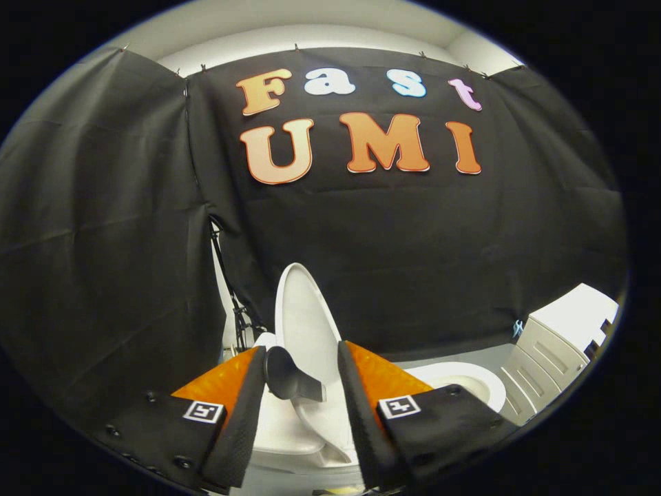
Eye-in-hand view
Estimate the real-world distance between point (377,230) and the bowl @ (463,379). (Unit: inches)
It's about 32.1 in.
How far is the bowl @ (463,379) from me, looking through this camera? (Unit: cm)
About 51.1 cm.
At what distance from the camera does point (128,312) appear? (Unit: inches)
Around 19.8 in.
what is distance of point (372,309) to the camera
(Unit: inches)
About 46.7 in from the camera.
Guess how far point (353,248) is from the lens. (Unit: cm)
Its depth is about 108.6 cm.
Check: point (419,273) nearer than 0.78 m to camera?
no
